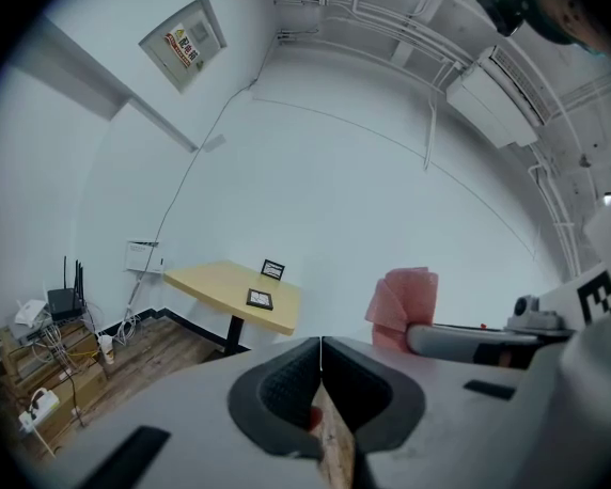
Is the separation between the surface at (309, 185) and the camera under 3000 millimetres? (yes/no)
Yes.
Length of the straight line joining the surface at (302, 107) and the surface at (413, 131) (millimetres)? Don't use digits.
One thousand three millimetres.
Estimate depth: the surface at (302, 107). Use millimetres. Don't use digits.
One thousand one hundred forty-eight millimetres.
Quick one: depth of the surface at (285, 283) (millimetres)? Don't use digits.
One thousand seventy-nine millimetres.
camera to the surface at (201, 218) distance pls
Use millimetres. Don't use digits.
One thousand one hundred thirty-four millimetres.
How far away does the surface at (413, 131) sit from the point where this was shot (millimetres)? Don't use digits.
One thousand one hundred twenty-three millimetres.
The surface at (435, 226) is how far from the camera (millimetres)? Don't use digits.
One thousand ninety-five millimetres.
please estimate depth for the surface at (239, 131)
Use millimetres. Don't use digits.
One thousand one hundred forty-nine millimetres.
